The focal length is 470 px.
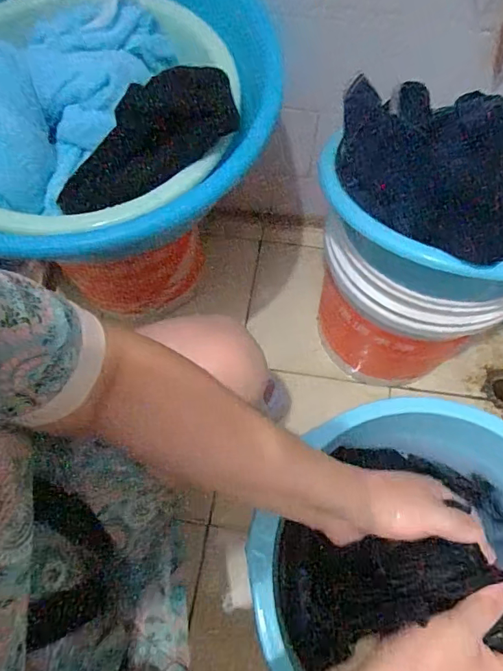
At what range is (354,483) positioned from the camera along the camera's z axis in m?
0.329

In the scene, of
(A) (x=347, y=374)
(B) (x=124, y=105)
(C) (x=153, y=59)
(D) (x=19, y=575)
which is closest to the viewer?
(D) (x=19, y=575)

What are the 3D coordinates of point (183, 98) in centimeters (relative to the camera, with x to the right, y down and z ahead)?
(-7.4, -25.6, 50.5)

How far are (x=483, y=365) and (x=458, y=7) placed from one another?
1.959 feet

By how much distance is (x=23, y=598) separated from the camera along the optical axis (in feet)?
1.041

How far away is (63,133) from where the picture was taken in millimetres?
510

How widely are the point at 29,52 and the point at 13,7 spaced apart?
95 mm

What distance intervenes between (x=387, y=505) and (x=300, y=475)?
0.063m

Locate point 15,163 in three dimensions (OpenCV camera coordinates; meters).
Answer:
(-0.256, -0.186, 0.505)

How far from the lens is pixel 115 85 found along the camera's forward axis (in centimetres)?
49.9

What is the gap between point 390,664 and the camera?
11.20 inches

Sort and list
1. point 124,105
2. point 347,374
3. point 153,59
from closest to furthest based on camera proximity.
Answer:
1. point 124,105
2. point 153,59
3. point 347,374

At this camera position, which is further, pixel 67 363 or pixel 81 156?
pixel 81 156

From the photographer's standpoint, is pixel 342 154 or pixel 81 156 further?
pixel 342 154

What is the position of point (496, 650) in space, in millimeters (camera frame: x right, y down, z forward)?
(156, 201, 298)

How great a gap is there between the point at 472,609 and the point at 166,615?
32.7cm

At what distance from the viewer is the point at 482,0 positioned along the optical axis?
617mm

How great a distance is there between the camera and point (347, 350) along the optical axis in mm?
913

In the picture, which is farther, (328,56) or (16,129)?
(328,56)

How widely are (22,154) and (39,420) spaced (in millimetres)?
332

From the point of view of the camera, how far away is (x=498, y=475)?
52.1 cm

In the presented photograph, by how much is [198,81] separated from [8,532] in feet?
1.493

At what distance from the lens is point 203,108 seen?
1.670ft
